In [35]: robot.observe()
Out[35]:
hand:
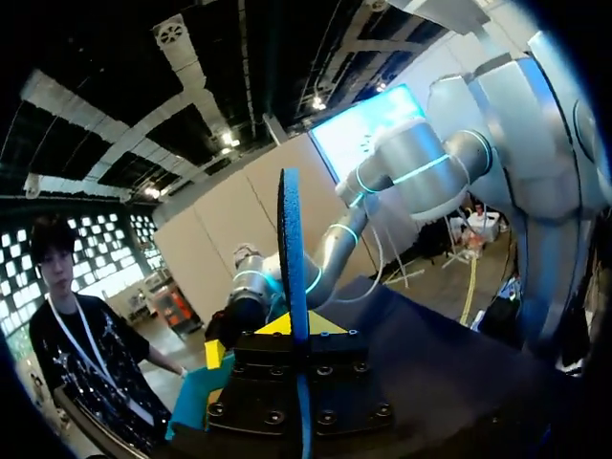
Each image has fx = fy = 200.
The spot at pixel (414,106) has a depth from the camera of 1.30 meters.
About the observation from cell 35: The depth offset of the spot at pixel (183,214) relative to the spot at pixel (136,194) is -3.83 meters.
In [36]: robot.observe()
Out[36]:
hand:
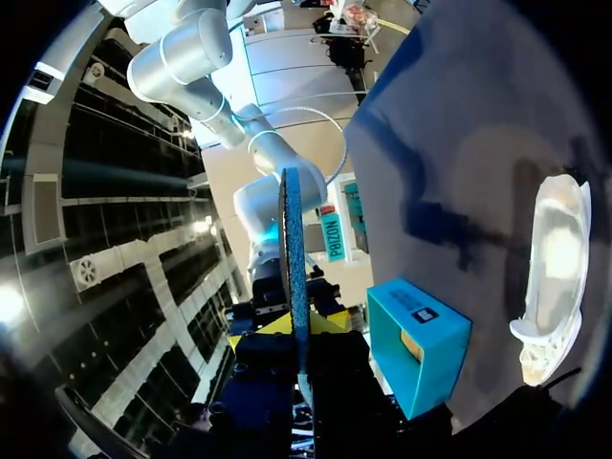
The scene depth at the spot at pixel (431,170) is 0.38 meters.
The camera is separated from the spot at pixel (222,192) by 1.99 meters.
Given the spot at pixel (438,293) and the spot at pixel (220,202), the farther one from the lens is the spot at pixel (220,202).
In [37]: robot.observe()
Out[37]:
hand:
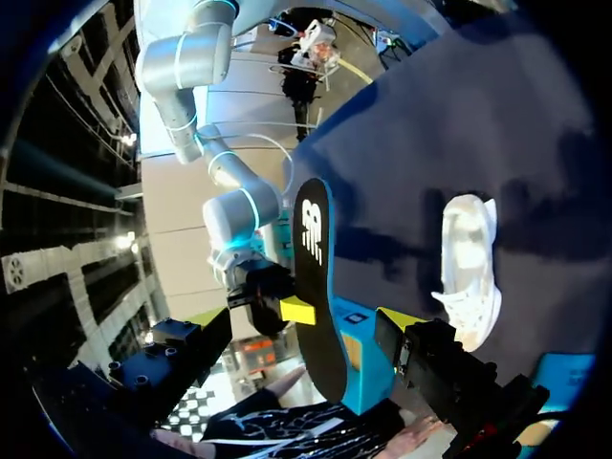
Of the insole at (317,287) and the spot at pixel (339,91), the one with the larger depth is the spot at pixel (339,91).
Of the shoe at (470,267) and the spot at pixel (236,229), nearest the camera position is the shoe at (470,267).
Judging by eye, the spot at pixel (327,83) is 1.71 meters from the camera.
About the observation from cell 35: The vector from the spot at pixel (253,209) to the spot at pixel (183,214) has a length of 0.92 meters.
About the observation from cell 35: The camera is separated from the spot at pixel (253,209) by 2.14 meters.
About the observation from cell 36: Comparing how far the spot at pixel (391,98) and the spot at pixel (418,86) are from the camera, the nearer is the spot at pixel (418,86).
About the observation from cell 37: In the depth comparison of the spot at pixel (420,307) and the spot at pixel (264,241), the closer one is the spot at pixel (420,307).
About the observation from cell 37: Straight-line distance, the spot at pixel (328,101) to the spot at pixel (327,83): 0.23 meters.
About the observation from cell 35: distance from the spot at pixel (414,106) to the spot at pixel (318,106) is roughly 6.75 meters
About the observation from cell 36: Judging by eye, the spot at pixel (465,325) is 0.30 meters from the camera.
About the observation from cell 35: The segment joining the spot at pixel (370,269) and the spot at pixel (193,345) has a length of 3.28 meters.
